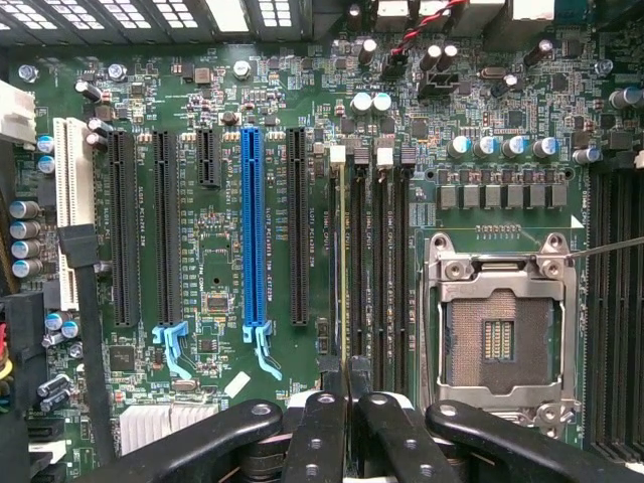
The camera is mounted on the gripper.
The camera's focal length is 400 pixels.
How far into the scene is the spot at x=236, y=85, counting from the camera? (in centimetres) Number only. 19
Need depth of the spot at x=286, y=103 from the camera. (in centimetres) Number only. 19
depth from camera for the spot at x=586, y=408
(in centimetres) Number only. 19
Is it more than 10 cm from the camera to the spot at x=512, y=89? yes
